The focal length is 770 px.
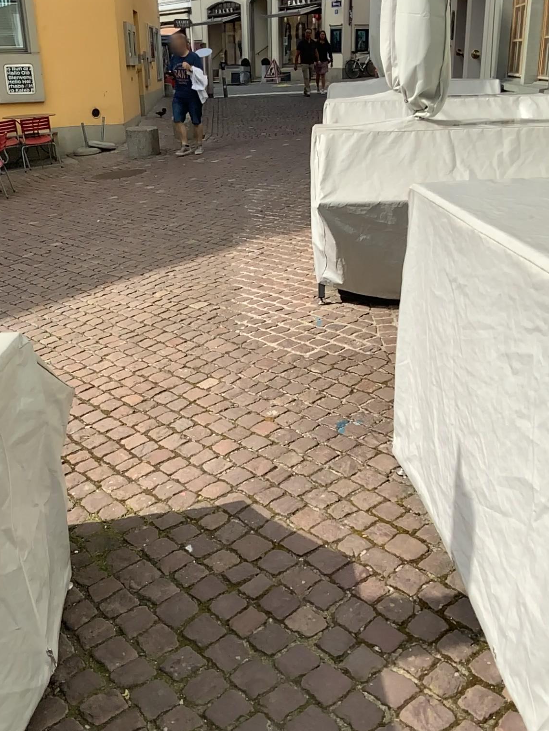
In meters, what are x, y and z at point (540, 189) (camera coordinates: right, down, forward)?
(0.75, -0.50, 2.19)

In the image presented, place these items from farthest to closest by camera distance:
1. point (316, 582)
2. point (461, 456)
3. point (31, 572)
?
1. point (316, 582)
2. point (461, 456)
3. point (31, 572)

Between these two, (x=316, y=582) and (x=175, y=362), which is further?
(x=175, y=362)

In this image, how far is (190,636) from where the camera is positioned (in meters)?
2.05

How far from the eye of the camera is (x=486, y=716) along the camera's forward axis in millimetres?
1704

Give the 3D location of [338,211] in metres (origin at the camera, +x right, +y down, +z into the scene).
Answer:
(0.34, -0.82, 4.09)

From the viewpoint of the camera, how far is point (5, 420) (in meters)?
1.67

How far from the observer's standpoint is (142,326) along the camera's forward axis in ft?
14.5

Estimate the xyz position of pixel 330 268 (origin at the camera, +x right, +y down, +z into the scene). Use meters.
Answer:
(0.32, -0.54, 4.32)

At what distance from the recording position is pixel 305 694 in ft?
5.98

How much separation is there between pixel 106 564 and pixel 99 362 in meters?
1.79

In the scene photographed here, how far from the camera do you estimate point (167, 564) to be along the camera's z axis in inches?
92.8

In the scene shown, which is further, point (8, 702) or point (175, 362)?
point (175, 362)

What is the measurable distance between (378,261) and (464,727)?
2.83 m

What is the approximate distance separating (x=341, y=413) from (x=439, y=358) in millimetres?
1059

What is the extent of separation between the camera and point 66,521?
261 cm

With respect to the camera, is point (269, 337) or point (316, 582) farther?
point (269, 337)

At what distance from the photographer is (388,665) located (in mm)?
1877

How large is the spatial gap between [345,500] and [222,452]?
0.60 metres

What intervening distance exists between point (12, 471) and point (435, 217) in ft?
4.19

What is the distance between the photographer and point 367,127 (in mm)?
4153

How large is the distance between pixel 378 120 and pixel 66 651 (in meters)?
3.18

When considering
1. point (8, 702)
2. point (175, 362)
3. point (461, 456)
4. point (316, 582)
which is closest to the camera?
point (8, 702)
